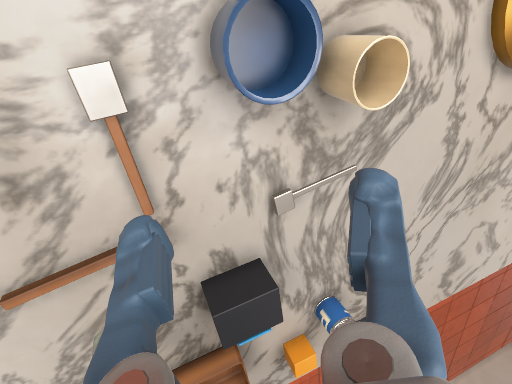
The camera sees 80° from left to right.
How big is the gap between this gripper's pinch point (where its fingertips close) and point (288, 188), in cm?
32.2

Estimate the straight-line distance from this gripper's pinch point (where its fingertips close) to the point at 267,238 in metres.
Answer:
0.36

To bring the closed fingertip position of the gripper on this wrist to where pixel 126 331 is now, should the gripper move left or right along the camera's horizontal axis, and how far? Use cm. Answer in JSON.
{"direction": "left", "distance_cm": 3.4}

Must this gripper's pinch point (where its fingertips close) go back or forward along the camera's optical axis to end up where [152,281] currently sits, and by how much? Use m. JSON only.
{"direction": "back", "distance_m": 0.030}

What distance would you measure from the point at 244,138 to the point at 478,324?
14.722 feet

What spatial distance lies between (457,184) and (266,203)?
0.42 metres

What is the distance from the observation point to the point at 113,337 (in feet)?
0.26

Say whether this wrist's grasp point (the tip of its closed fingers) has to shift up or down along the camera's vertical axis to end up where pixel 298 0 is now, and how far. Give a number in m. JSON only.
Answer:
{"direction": "up", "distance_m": 0.187}

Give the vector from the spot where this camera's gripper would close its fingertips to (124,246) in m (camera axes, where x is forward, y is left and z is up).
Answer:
(-0.012, 0.047, -0.011)

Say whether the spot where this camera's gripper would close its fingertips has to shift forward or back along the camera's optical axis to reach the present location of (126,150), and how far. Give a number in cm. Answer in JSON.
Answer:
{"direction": "forward", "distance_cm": 20.3}

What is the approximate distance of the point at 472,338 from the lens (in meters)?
3.77

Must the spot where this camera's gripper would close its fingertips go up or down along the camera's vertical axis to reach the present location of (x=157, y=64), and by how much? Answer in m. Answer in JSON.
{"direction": "up", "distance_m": 0.138}

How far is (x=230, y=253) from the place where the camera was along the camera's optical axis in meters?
0.46

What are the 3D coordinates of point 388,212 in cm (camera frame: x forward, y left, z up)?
(9.3, -4.0, -0.6)

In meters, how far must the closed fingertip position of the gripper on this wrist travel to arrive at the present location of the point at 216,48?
0.24

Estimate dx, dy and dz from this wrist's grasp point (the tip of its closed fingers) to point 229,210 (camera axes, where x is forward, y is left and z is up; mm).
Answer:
(303, 37, -17)

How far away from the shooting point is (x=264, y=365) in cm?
64.1

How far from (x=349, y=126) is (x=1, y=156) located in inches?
16.18

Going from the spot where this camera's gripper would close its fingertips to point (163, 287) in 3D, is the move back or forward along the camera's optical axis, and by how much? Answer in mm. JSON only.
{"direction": "back", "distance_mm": 23}

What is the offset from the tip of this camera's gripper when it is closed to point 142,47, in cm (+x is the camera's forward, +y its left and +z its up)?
(17.5, 11.0, 14.9)
